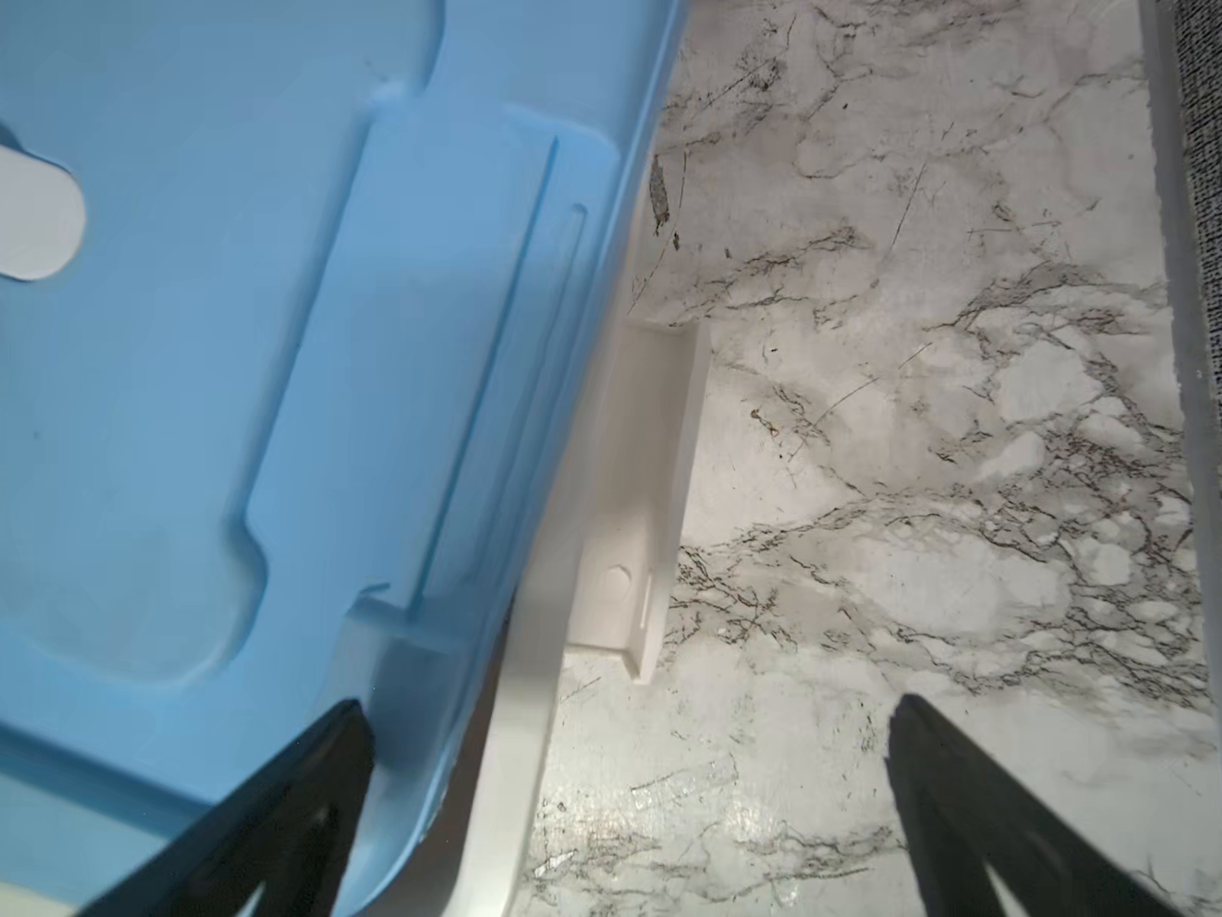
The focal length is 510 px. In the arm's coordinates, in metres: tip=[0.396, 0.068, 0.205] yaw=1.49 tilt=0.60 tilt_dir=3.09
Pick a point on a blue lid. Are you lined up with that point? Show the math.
Blue lid: at (240, 434)
Going straight down, the gripper lands at: (622, 585)
Gap right in the picture ≈ -0.085 m
Gap up in the picture ≈ 0.054 m
Picture right, in the arm's axes = (cos(yaw), sin(yaw)) = (cos(1.49), sin(1.49)) = (0.081, 0.997)
Picture up, in the arm's axes = (-sin(yaw), cos(yaw)) = (-0.997, 0.081)
Move = gap right * picture right + gap up * picture up = -0.085 * (0.081, 0.997) + 0.054 * (-0.997, 0.081) = (-0.061, -0.080) m
Goal = tip + move = (0.396, 0.068) + (-0.061, -0.080) = (0.335, -0.012) m
Distance to move = sqrt((-0.061)^2 + (-0.080)^2) = 0.101 m
Lined up (within 0.02 m)? 0.101 >= 0.02, so no
